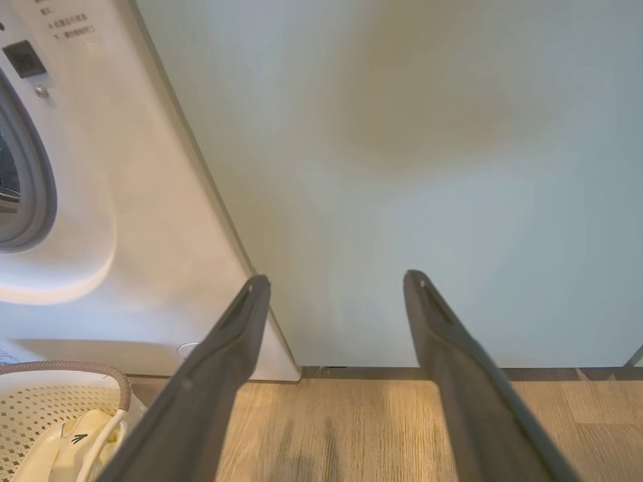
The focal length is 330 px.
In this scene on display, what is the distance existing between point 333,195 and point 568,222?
0.609 ft

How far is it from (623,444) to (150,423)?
0.579 meters

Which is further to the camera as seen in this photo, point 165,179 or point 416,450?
point 416,450

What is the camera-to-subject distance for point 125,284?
1.208 feet

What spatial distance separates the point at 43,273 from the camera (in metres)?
0.407

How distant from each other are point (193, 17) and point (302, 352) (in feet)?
1.220

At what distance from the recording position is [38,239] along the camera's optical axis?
36.8 centimetres

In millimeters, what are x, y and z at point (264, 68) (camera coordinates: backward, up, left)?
(-195, 103, 34)

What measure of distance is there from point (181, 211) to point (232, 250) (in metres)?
0.056

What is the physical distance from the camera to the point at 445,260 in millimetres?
287

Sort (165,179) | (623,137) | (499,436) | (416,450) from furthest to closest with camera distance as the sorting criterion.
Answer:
(416,450) > (165,179) > (623,137) > (499,436)

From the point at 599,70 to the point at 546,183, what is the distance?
3.00 inches

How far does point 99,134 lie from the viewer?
0.786ft

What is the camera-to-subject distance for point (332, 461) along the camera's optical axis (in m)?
0.435

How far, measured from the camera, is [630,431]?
1.278 ft

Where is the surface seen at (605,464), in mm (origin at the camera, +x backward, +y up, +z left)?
(-372, -282, -357)

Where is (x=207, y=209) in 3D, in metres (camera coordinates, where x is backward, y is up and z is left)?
(-0.276, 0.026, 0.094)

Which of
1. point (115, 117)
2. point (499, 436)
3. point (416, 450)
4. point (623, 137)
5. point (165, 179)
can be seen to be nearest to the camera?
point (499, 436)

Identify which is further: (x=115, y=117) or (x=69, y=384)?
(x=69, y=384)

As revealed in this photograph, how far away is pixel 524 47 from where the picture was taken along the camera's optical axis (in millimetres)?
169

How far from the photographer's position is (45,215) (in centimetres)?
33.5

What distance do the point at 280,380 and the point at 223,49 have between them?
0.456 m

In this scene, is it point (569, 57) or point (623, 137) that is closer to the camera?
point (569, 57)
